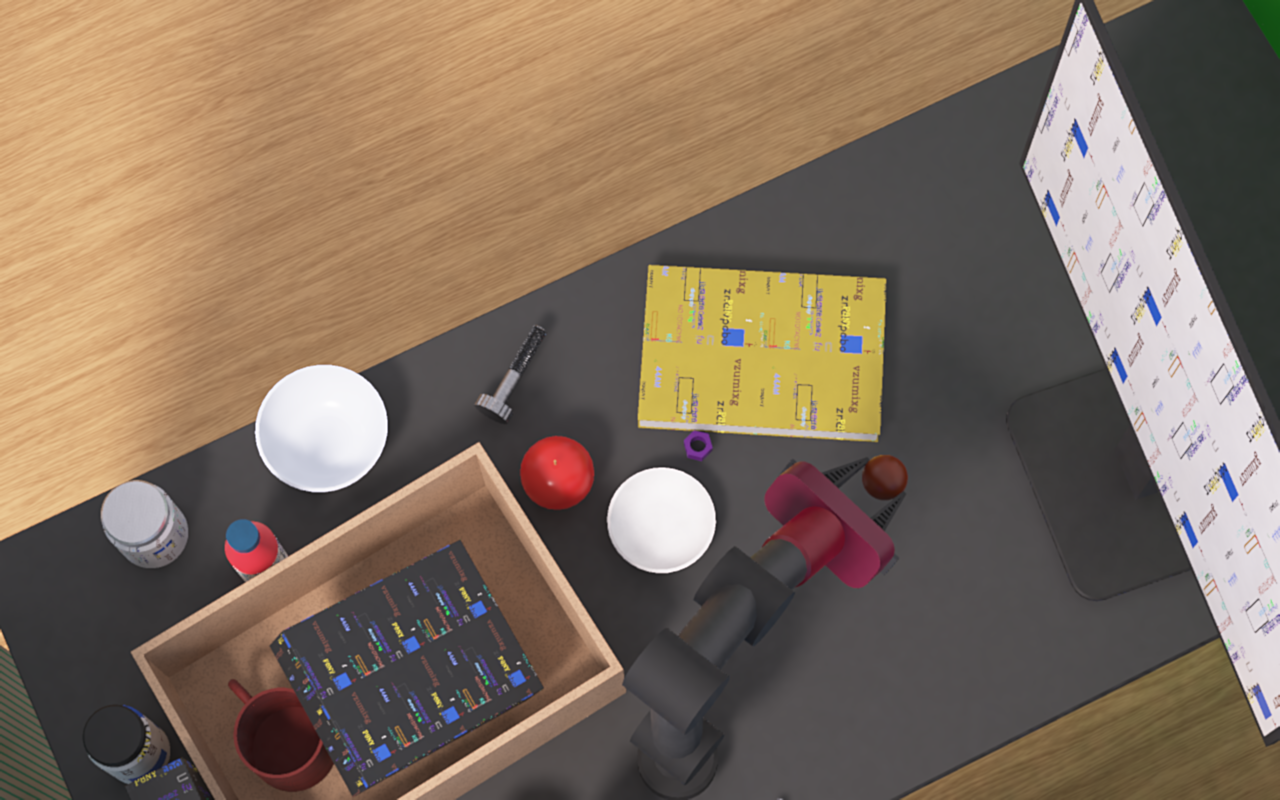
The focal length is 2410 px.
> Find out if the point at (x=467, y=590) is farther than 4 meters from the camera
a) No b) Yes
a) No
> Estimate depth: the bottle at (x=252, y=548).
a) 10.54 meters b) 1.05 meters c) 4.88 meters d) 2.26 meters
d) 2.26 meters
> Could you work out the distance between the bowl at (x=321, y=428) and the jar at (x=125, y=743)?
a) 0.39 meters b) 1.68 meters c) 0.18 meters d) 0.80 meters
a) 0.39 meters
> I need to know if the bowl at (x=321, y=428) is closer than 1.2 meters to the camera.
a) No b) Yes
a) No
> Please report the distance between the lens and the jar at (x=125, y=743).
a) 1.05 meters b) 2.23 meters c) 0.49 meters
b) 2.23 meters
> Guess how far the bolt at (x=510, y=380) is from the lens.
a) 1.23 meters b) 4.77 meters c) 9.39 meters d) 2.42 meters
d) 2.42 meters
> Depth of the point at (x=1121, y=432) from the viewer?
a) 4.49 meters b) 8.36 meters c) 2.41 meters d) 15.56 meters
c) 2.41 meters
